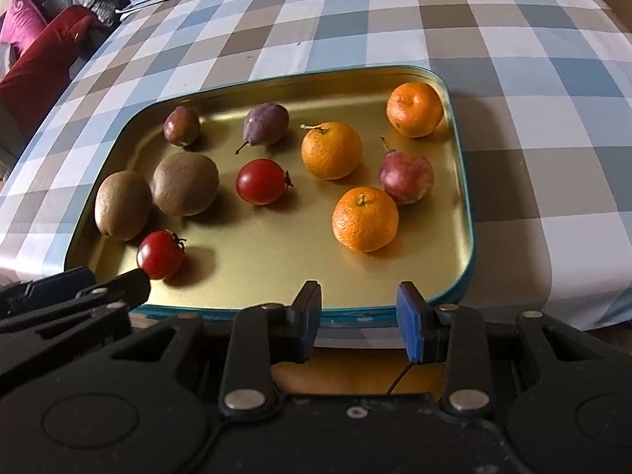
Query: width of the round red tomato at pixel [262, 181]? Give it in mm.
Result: 35 millimetres
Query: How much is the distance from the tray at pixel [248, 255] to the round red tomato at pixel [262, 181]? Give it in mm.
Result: 53 millimetres
